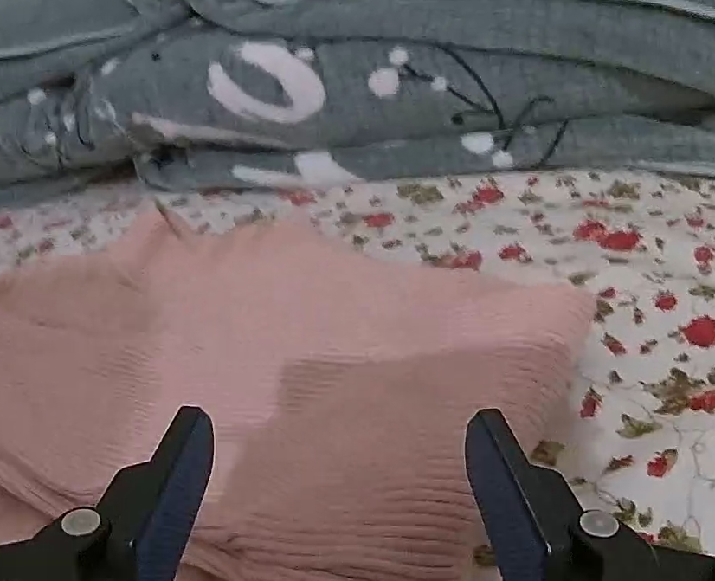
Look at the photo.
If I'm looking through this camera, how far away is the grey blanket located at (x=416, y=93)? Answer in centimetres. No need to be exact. It's about 36 cm away.
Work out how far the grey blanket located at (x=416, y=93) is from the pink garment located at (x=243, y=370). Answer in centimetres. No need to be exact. Roughly 24 cm.
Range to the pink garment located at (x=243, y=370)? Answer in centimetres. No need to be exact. Roughly 22 cm from the viewpoint.
